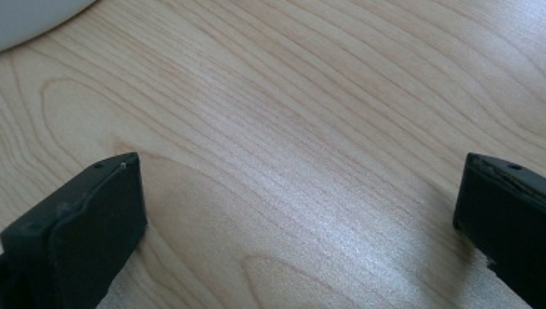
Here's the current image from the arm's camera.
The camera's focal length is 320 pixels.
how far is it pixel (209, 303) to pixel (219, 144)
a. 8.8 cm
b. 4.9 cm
b. 4.9 cm

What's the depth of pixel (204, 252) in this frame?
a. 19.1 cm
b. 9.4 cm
b. 9.4 cm

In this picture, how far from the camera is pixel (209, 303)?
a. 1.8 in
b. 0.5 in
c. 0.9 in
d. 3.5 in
d. 3.5 in

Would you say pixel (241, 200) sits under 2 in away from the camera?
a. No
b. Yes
a. No

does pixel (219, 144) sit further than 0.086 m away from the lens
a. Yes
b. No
a. Yes

